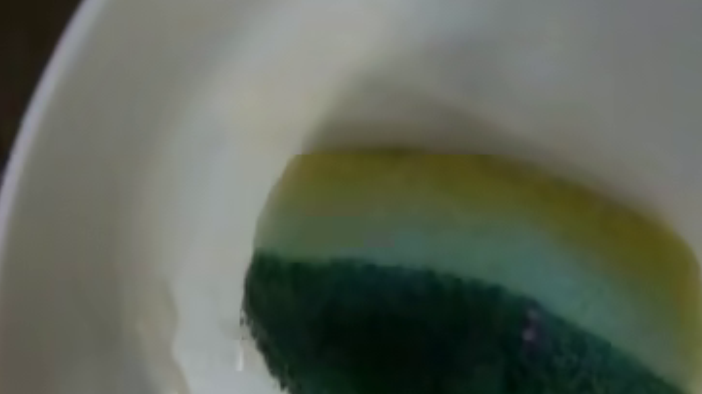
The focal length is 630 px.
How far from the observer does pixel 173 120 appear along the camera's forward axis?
92 mm

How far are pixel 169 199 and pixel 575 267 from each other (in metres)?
0.058

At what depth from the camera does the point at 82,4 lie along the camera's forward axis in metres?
0.092

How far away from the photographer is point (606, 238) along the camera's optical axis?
8.2 centimetres

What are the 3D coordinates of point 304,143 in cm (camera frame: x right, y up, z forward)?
(-0.6, 0.7, 9.0)

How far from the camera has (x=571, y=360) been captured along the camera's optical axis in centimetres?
8.1

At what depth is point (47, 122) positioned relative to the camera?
9.2 centimetres

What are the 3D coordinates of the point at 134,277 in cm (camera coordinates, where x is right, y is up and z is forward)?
(-3.2, -1.2, 9.7)

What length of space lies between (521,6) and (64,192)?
2.66 inches

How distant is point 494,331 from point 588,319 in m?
0.013

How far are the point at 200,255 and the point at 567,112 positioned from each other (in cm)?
5.6

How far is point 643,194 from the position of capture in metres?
0.083

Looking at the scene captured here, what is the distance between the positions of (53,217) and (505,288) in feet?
0.211

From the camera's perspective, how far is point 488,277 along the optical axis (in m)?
0.079

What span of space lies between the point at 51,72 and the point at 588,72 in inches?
2.84

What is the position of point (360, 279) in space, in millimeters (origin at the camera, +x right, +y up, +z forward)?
(1, -11, 83)

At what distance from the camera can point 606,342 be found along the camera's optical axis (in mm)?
81

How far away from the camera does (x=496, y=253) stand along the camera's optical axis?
0.080 metres
